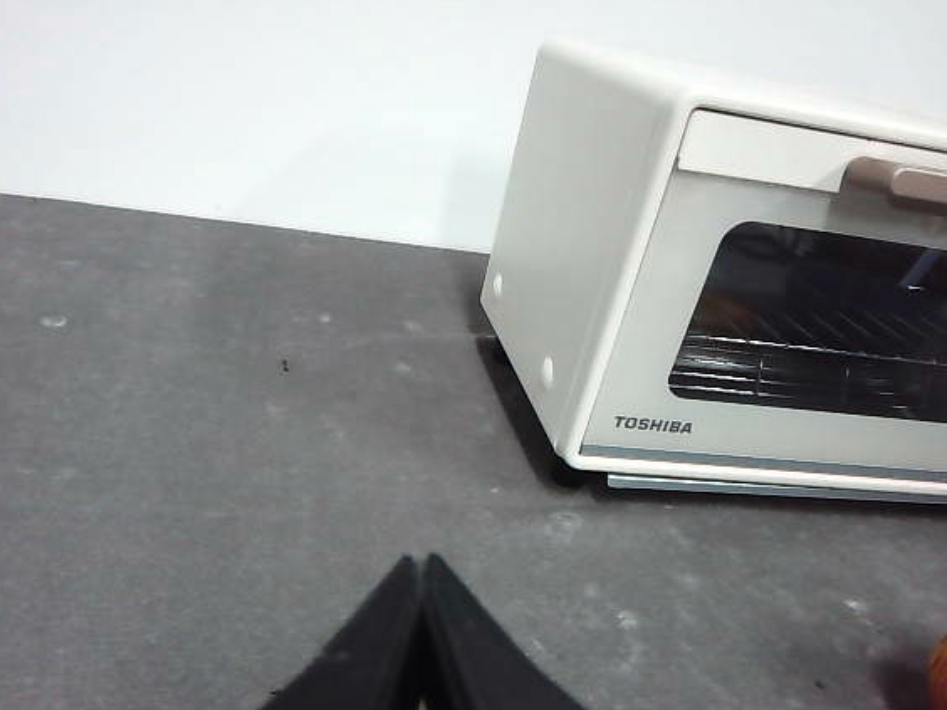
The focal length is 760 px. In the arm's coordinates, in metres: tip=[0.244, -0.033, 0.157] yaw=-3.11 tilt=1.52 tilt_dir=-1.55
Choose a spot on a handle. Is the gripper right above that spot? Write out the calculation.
Handle: pixel (904, 182)
Spot straight below the gripper: below the image
Gap right in the image ~ 0.178 m
Gap up in the image ~ 0.202 m
Image right, in the arm's axes = (cos(yaw), sin(yaw)) = (cos(-3.11), sin(-3.11)) = (-1.000, -0.032)
Image up, in the arm's axes = (-sin(yaw), cos(yaw)) = (0.032, -1.000)
Move = gap right * image right + gap up * image up = 0.178 * (-1.000, -0.032) + 0.202 * (0.032, -1.000) = (-0.172, -0.208) m
Goal = tip + move = (0.244, -0.033) + (-0.172, -0.208) = (0.072, -0.241) m
Length of the move = sqrt((-0.172)**2 + (-0.208)**2) = 0.270 m
Lined up (within 0.02 m)? 0.270 >= 0.02, so no
